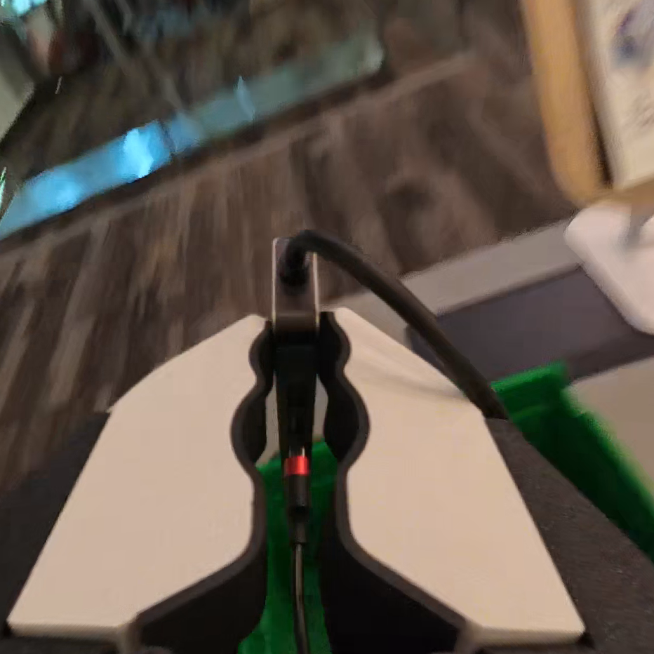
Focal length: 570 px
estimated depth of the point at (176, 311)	202.0cm
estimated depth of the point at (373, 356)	11.1cm
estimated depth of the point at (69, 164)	370.0cm
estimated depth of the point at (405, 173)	214.9cm
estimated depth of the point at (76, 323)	220.9cm
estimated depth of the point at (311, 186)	233.6cm
